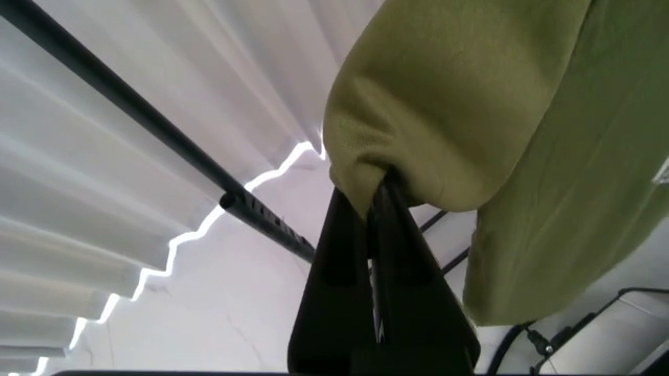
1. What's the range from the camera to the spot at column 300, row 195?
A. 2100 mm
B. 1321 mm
B.
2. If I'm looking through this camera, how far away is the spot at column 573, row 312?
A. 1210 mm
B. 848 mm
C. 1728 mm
B.
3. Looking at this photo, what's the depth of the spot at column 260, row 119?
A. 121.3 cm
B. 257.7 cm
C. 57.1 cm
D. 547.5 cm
A.
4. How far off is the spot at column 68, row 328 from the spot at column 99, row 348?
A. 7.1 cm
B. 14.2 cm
B.
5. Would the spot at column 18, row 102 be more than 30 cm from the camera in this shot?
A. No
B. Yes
B.
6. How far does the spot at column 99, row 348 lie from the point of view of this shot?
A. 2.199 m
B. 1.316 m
B.
